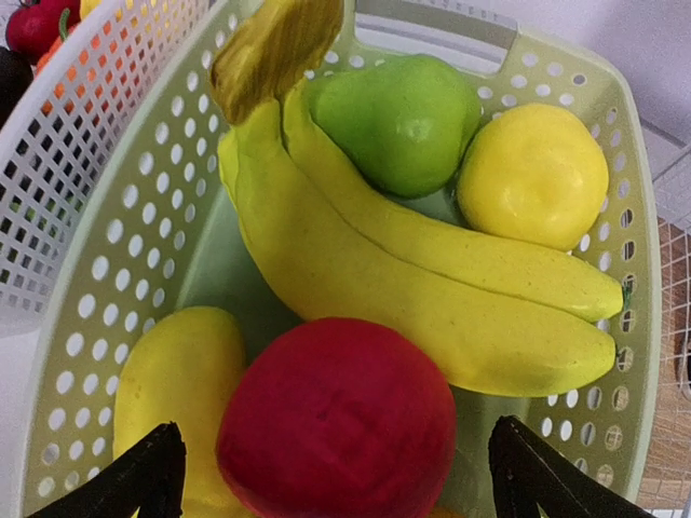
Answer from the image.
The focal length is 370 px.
(1) State whether the gripper appears to the left or right of the pear in the photo.
Solution: left
(2) Tell me whether the bananas needs to go down or up in the image to reach the pear.
Solution: up
(3) down or up in the image to bring the gripper closer to the green basket at pixel (637,227)?
Solution: up
